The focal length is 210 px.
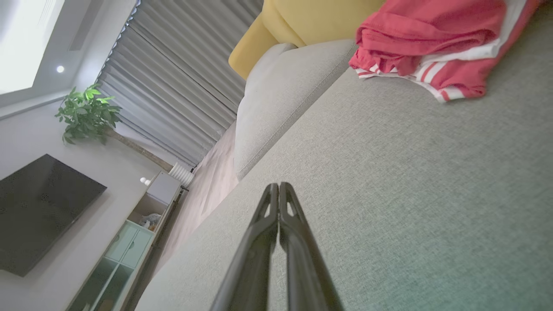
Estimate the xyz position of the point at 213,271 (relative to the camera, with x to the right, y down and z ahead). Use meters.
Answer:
(-0.088, 0.138, 0.295)

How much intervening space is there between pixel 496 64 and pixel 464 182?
0.107 metres

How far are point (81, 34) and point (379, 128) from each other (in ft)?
13.072

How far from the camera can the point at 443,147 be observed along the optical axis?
0.153m

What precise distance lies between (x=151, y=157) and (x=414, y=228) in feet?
12.204

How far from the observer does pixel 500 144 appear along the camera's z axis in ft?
0.417

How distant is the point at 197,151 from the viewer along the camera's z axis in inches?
155.49

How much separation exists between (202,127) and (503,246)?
399.7 cm

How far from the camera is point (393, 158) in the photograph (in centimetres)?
17.9

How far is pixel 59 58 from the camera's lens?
100.54 inches

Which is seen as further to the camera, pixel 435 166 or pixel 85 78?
pixel 85 78

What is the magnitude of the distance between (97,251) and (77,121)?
171.1cm

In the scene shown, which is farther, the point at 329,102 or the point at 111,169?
the point at 111,169

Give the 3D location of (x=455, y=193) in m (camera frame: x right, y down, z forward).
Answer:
(0.113, 0.013, 0.132)

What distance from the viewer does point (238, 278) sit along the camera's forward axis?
59 millimetres

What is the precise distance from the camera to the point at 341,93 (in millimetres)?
326

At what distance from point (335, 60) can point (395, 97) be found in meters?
0.404

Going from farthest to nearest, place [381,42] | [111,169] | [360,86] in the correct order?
[111,169] → [360,86] → [381,42]

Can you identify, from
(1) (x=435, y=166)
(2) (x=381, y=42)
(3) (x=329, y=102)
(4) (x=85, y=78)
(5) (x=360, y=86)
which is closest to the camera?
(1) (x=435, y=166)

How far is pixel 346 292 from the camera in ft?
0.486

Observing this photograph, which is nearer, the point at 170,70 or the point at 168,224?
the point at 168,224

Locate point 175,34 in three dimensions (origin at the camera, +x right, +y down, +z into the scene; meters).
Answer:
(-1.471, -2.000, 3.026)

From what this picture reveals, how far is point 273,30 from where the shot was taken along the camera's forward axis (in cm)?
197.7
